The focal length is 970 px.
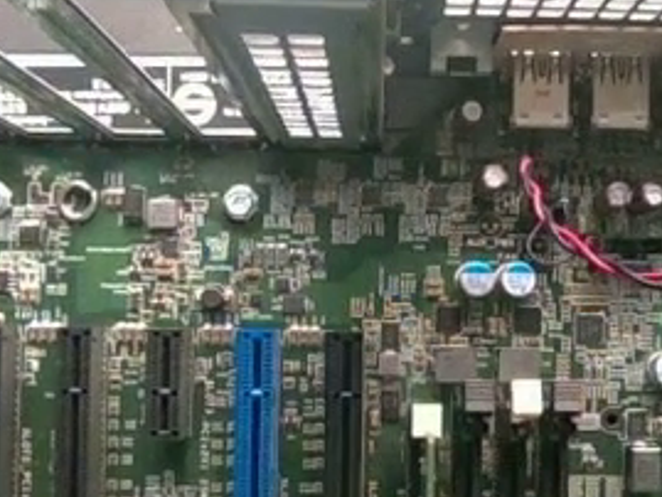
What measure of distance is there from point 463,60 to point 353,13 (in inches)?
3.39

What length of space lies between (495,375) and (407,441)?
1.04 inches

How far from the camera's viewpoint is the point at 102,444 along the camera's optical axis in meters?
0.23

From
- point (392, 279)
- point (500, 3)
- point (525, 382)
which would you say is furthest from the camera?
point (392, 279)

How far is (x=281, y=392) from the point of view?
0.23 meters

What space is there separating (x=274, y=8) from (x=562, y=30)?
9.0 cm

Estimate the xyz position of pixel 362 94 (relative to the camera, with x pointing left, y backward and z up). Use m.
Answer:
(-0.006, -0.179, 0.028)

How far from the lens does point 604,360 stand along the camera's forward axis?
229 millimetres

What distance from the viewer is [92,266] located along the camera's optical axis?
0.777 ft

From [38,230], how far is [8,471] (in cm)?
5.7

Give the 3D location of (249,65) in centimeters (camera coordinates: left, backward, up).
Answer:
(1.3, -15.9, 2.9)

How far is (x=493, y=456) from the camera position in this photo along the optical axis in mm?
226

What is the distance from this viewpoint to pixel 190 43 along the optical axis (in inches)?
6.07

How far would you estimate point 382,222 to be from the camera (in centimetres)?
23.4

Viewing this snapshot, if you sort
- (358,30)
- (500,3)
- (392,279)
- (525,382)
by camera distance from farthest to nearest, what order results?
(392,279) → (525,382) → (500,3) → (358,30)

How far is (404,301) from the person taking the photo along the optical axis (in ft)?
0.76

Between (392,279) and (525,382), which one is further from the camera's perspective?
(392,279)

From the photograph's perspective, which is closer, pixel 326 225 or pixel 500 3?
pixel 500 3

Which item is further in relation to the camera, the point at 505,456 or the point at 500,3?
the point at 505,456

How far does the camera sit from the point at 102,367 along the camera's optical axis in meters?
0.23

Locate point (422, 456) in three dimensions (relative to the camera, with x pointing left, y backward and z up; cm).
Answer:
(-2.0, -20.7, -4.5)

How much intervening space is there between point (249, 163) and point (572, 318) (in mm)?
86

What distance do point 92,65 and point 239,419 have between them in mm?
92
